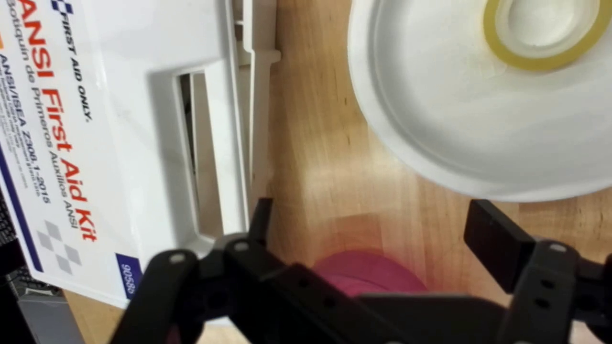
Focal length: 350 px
**Tell me the distance from the viewpoint to the lid at (124,143).
(a) 20.4cm (b) 5.2cm (c) 10.3cm (d) 40.6cm**
a

**From this vantage point, how far off is point (38,211)?
(a) 26.0cm (b) 97.9cm (c) 62.9cm (d) 40.4cm**
a

**So how far away from us is point (461,72) in this picture?
(a) 37.8cm (b) 17.6cm (c) 174.9cm (d) 81.3cm**
b

**Say how far point (226,54) is from the lid at (124,143).
(a) 22.9cm (b) 13.7cm (c) 4.9cm (d) 8.2cm**
d

